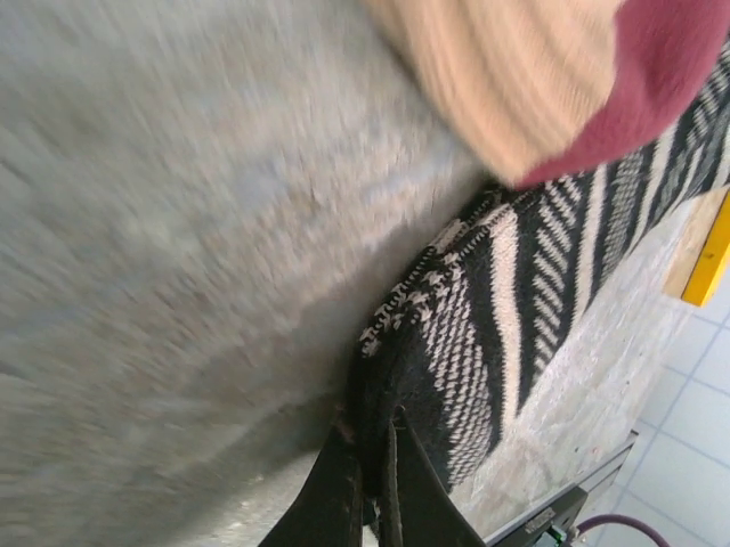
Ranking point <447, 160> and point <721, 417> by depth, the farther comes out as point <721, 417>.
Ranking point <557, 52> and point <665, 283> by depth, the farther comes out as point <665, 283>.
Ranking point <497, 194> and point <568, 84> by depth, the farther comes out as point <497, 194>.
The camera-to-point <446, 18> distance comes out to 6.4 centimetres.
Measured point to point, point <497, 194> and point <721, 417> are 54.2 centimetres apart.
